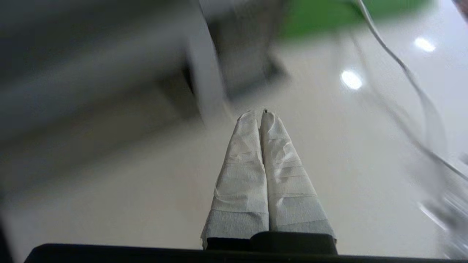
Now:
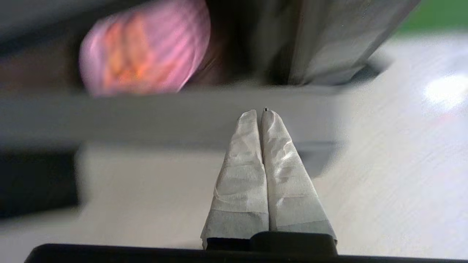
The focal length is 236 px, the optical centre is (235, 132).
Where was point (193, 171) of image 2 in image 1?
[142, 198]
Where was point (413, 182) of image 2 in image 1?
[325, 159]
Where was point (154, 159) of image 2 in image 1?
[100, 197]
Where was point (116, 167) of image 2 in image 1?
[59, 216]
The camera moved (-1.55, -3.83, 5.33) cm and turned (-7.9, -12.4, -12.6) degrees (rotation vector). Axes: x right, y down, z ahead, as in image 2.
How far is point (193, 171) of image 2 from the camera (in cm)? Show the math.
Match in image 1: (142, 198)
Lens distortion: small
With the camera's turn undone = (142, 198) rotated by (7.9, 12.4, 12.6) degrees = (191, 147)
Disparity in y = 147 − 171 = -24 px
Pixels from centre = 147 − 132 = 15 px
Depth = (focal length × move down − pixels from centre × move ahead) ÷ disparity = (236 × (-3.83) − 15 × 5.33) ÷ (-24) = (-903.88 − 79.95) ÷ (-24) = -983.83 ÷ (-24) = 41.0 cm
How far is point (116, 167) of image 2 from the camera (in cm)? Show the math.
Match in image 1: (59, 216)
Lens distortion: small
With the camera's turn undone = (59, 216) rotated by (7.9, 12.4, 12.6) degrees = (123, 144)
Disparity in y = 144 − 167 = -23 px
Pixels from centre = 144 − 132 = 12 px
Depth = (focal length × move down − pixels from centre × move ahead) ÷ disparity = (236 × (-3.83) − 12 × 5.33) ÷ (-23) = (-903.88 − 63.96) ÷ (-23) = -967.84 ÷ (-23) = 42.1 cm
